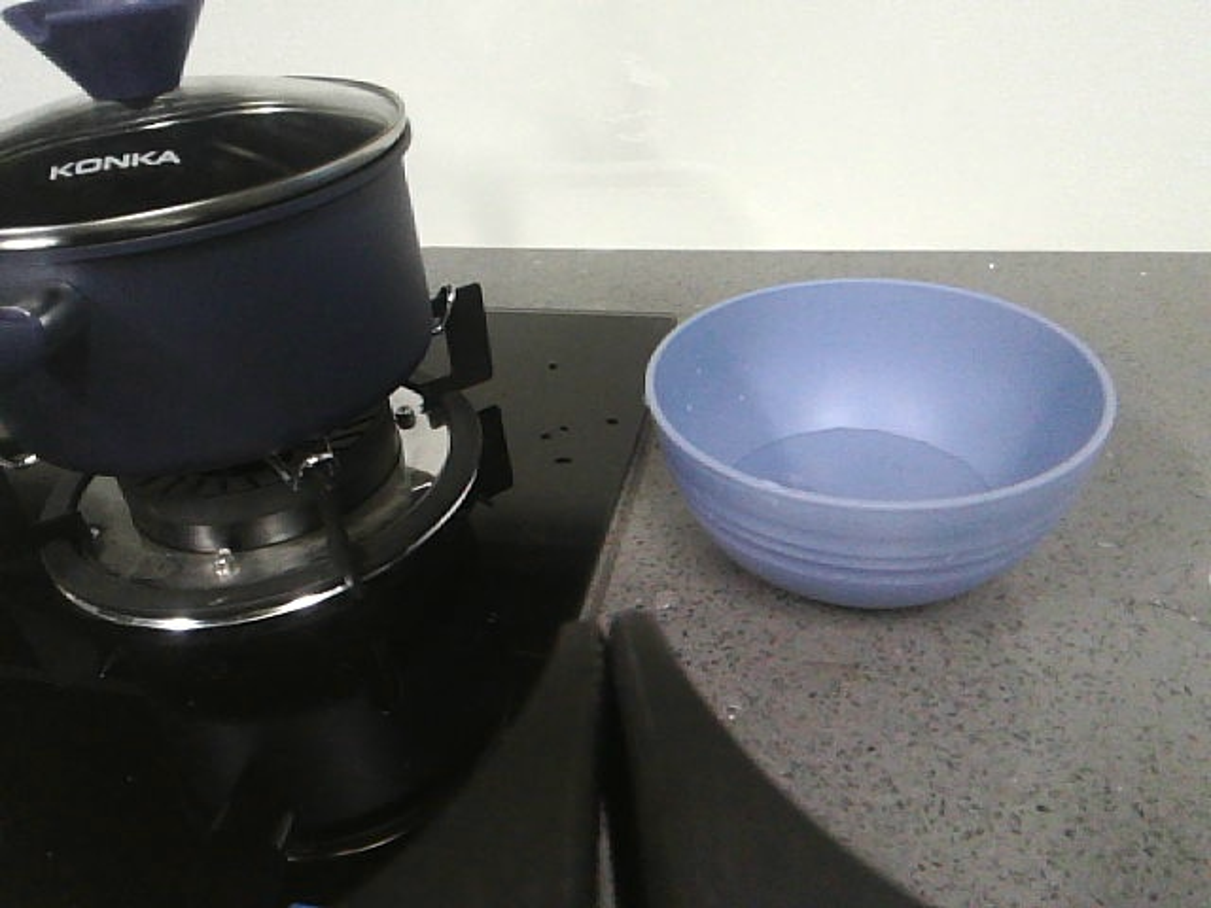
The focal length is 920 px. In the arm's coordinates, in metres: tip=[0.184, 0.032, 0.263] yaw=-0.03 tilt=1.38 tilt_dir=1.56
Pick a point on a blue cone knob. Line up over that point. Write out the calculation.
Blue cone knob: pixel (123, 48)
Going straight down, the gripper lands: below the picture
Gap right in the picture ≈ -0.146 m
Gap up in the picture ≈ 0.233 m
Picture right, in the arm's axes = (cos(yaw), sin(yaw)) = (cos(-0.03), sin(-0.03)) = (1.000, -0.030)
Picture up, in the arm's axes = (-sin(yaw), cos(yaw)) = (0.030, 1.000)
Move = gap right × picture right + gap up × picture up = -0.146 × (1.000, -0.030) + 0.233 × (0.030, 1.000) = (-0.139, 0.237) m
Target = tip + move = (0.184, 0.032) + (-0.139, 0.237) = (0.045, 0.269) m
Length of the move = √((-0.139)² + 0.237²) = 0.275 m
Lined up already (within 0.02 m)? 0.275 ≥ 0.02, so no
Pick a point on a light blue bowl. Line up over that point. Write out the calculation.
Light blue bowl: pixel (877, 443)
Going straight down, the gripper lands: below the picture
Gap right in the picture ≈ 0.100 m
Gap up in the picture ≈ 0.237 m
Picture right, in the arm's axes = (cos(yaw), sin(yaw)) = (cos(-0.03), sin(-0.03)) = (1.000, -0.030)
Picture up, in the arm's axes = (-sin(yaw), cos(yaw)) = (0.030, 1.000)
Move = gap right × picture right + gap up × picture up = 0.100 × (1.000, -0.030) + 0.237 × (0.030, 1.000) = (0.107, 0.234) m
Target = tip + move = (0.184, 0.032) + (0.107, 0.234) = (0.291, 0.266) m
Length of the move = √(0.107² + 0.234²) = 0.257 m
Lined up already (within 0.02 m)? 0.257 ≥ 0.02, so no
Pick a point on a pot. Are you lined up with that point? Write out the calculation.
Pot: pixel (216, 294)
Going straight down, the gripper lands: below the picture
Gap right in the picture ≈ -0.114 m
Gap up in the picture ≈ 0.171 m
Picture right, in the arm's axes = (cos(yaw), sin(yaw)) = (cos(-0.03), sin(-0.03)) = (1.000, -0.030)
Picture up, in the arm's axes = (-sin(yaw), cos(yaw)) = (0.030, 1.000)
Move = gap right × picture right + gap up × picture up = -0.114 × (1.000, -0.030) + 0.171 × (0.030, 1.000) = (-0.109, 0.174) m
Target = tip + move = (0.184, 0.032) + (-0.109, 0.174) = (0.075, 0.206) m
Length of the move = √((-0.109)² + 0.174²) = 0.205 m
Lined up (within 0.02 m)? 0.205 ≥ 0.02, so no
